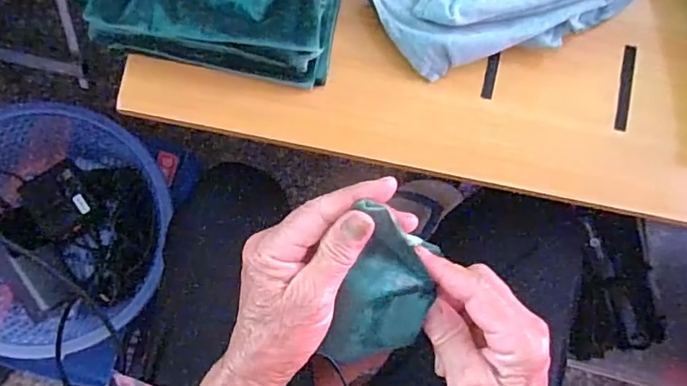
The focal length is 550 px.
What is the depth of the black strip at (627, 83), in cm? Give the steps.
Edges: (630, 45), (619, 131)
Actual size ≈ 7.4 cm
Size in pixels = √((630 − 619)² + (131 − 45)²) = 87 px
Depth = focal length × actual size ÷ size in pixels = 550 × 7.4 ÷ 87 = 46.8 cm
